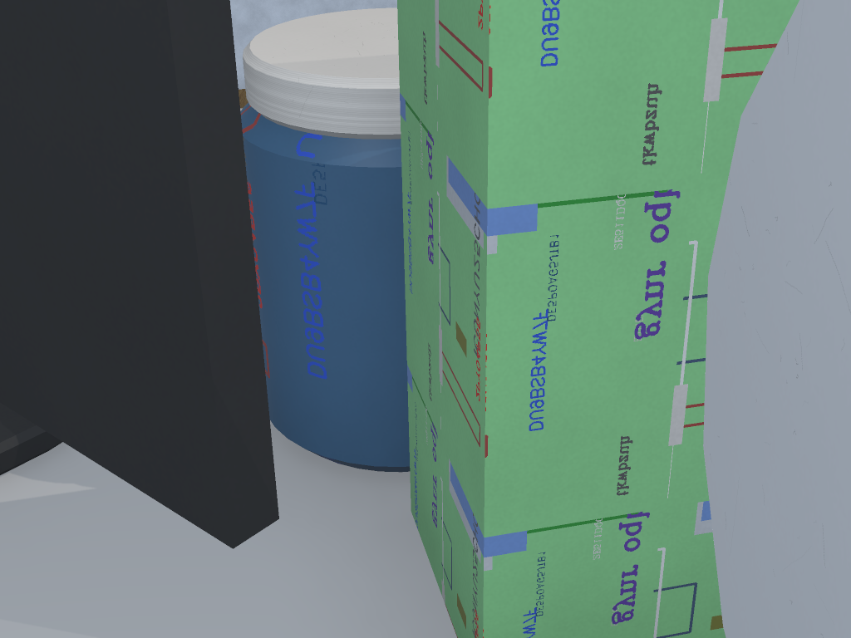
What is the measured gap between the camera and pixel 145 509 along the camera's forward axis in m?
0.303

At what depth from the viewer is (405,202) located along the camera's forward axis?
255 mm

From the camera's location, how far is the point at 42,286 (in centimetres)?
15.3

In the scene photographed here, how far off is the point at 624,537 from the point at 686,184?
75 millimetres

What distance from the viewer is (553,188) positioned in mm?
188

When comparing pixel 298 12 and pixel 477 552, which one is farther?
pixel 298 12

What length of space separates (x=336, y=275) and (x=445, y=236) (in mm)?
69

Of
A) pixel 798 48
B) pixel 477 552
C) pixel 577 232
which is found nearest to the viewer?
pixel 798 48

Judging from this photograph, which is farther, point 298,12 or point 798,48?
point 298,12

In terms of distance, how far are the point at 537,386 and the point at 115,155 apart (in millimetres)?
100

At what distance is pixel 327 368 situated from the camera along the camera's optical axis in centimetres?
29.9

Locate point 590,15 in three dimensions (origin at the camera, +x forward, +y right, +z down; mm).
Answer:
(176, 26, -47)

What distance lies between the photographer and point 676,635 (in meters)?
0.244

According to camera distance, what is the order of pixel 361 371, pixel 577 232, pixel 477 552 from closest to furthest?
pixel 577 232 → pixel 477 552 → pixel 361 371

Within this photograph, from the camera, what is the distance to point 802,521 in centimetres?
11.8

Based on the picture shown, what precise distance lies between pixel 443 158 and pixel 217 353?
9.3cm

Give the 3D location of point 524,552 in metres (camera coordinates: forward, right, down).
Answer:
(0.223, 0.020, 0.046)

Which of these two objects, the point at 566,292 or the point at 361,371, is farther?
the point at 361,371

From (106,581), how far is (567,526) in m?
0.122

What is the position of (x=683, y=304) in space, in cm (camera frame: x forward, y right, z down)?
(20.5, 4.7, -0.3)

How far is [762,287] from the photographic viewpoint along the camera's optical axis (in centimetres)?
12.6

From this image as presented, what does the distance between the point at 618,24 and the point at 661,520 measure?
102mm

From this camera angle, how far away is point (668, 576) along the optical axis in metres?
0.235
